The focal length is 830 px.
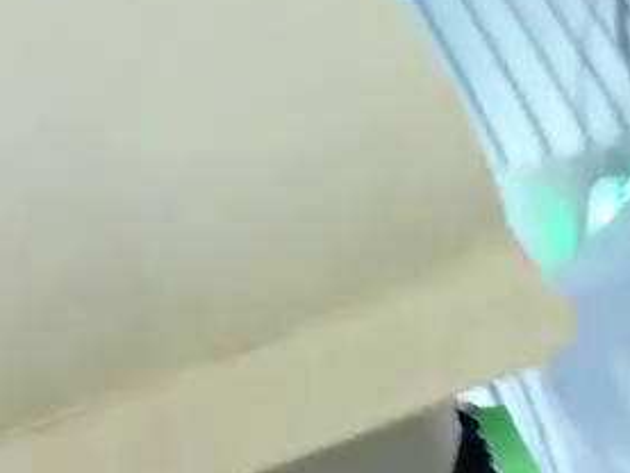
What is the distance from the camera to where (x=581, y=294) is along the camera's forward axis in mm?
382

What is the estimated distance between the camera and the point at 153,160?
0.504 ft

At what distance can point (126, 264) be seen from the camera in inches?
5.73

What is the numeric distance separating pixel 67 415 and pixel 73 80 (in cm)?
6.7

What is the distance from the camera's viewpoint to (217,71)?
0.16 m

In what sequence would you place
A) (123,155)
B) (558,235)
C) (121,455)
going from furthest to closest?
(558,235) → (123,155) → (121,455)

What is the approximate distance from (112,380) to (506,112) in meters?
0.38

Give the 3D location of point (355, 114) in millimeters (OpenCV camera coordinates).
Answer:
(8, -24, 162)

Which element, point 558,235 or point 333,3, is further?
point 558,235

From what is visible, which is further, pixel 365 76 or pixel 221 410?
pixel 365 76

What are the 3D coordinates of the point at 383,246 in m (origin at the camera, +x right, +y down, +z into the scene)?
(0.013, 0.002, 0.154)

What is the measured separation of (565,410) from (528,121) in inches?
6.97

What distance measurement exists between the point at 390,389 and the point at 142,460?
44 mm

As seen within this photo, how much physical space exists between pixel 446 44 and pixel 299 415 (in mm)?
392

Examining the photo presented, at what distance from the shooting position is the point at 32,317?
140 mm

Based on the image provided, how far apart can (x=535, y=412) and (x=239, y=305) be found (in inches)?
10.61

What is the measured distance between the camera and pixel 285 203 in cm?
15.3

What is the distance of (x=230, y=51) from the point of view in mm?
165

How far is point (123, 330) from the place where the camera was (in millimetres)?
141

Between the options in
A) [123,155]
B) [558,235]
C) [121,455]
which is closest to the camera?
[121,455]

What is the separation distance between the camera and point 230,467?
13.2 cm

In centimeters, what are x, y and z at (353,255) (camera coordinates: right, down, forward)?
(0.7, 0.4, 15.2)

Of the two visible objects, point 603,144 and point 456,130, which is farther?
point 603,144
